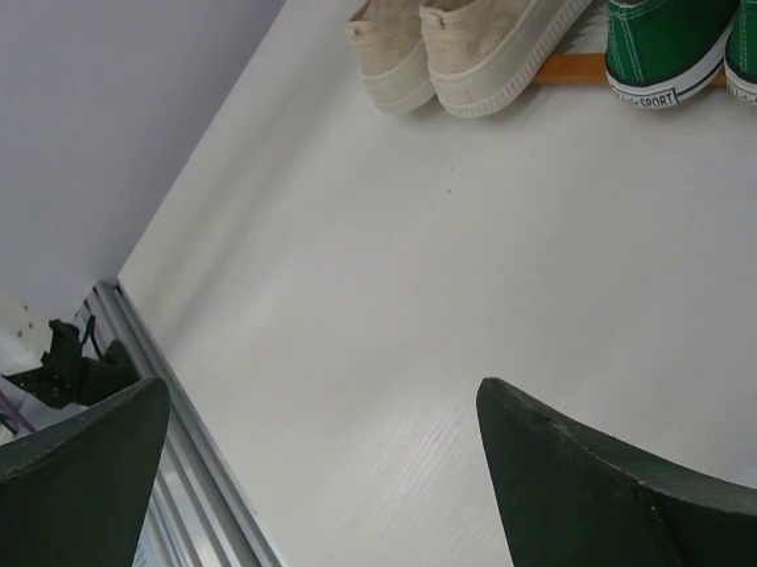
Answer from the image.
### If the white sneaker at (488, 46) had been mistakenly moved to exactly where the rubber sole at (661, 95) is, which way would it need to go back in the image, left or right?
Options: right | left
left

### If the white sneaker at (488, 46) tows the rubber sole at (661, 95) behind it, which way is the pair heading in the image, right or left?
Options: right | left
left

